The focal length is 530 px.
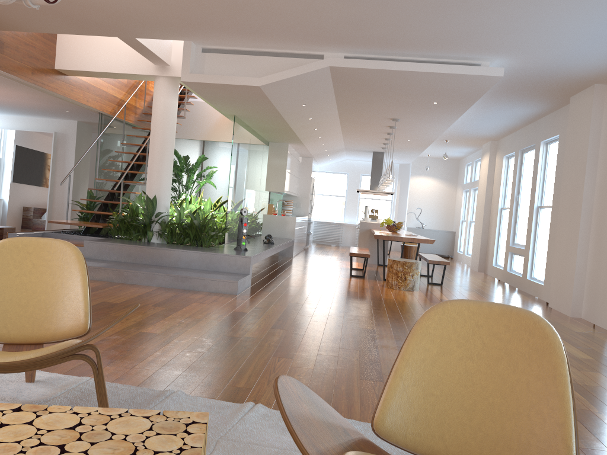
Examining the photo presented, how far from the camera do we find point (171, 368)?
304cm

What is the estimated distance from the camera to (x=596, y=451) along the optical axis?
7.86ft

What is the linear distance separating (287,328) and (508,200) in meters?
7.06

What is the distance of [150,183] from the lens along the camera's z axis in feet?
23.0

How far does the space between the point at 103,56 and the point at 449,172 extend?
1022 cm

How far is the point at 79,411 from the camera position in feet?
3.66

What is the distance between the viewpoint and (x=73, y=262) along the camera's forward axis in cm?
253

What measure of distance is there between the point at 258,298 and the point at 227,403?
297 cm

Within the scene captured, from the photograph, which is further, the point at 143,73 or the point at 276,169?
the point at 276,169

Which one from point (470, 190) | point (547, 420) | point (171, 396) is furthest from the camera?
point (470, 190)

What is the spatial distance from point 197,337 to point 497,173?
328 inches

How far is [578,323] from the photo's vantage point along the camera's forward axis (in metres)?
5.72

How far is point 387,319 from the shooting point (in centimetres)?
504

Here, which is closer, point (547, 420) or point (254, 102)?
point (547, 420)

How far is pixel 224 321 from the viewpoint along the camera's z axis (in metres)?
4.34

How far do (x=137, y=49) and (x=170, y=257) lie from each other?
2509 mm

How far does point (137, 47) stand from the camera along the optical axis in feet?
20.2

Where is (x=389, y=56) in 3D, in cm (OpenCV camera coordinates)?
(92, -184, 566)

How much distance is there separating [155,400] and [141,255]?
13.5 ft

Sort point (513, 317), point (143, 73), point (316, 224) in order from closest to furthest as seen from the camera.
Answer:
point (513, 317)
point (143, 73)
point (316, 224)

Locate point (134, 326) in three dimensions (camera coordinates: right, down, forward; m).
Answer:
(-1.26, 0.74, 3.94)

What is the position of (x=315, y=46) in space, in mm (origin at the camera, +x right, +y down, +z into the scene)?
(122, -1912, 5550)

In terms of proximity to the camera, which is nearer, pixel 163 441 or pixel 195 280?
pixel 163 441
